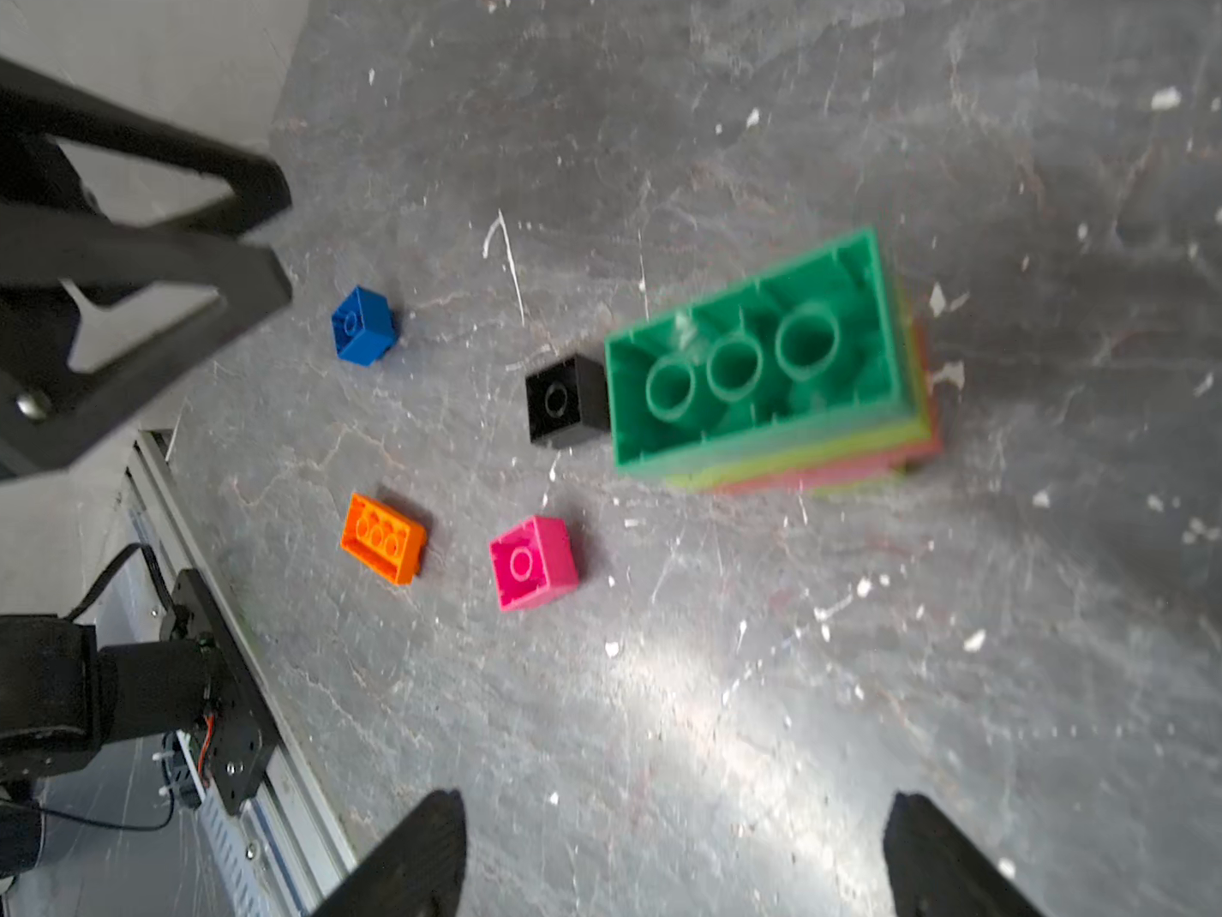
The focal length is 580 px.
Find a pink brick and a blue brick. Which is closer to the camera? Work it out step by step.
Pink brick: at (533, 560), depth ≈ 25.4 cm
Blue brick: at (364, 325), depth ≈ 34.2 cm
Depths: 25.4 < 34.2
Closer: pink brick
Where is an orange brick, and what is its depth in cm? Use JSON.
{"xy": [381, 538], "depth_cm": 33.0}
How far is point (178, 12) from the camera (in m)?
0.485
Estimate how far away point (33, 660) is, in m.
0.351
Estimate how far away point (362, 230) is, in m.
0.396
